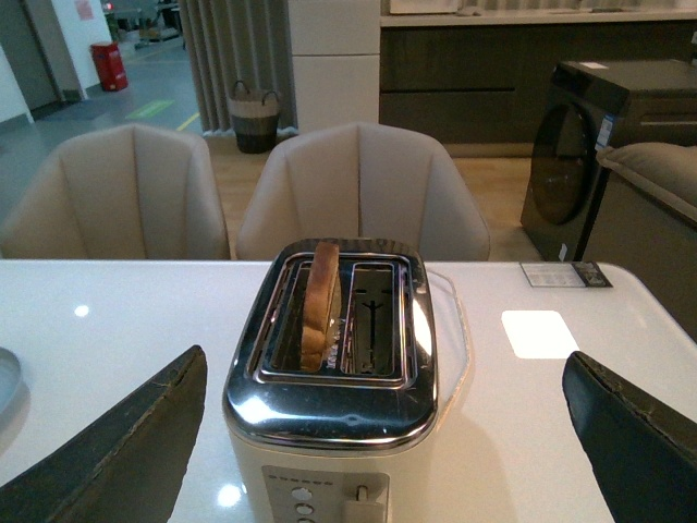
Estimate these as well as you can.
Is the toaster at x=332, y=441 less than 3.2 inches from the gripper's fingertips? No
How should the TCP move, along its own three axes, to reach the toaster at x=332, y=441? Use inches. 0.7 to the left, 6.2 down and 4.0 forward
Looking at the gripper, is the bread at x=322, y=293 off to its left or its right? left
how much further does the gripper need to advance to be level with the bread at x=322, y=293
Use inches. 8.3
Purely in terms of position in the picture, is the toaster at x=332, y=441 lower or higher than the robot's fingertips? Lower
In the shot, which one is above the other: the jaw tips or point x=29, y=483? The jaw tips
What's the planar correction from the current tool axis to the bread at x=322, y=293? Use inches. 1.1 to the left and 4.7 down
